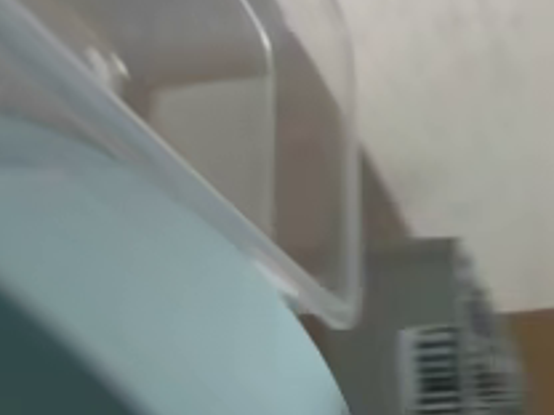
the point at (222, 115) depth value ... 361 mm
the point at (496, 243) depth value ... 1049 mm
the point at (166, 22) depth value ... 353 mm
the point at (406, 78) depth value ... 706 mm
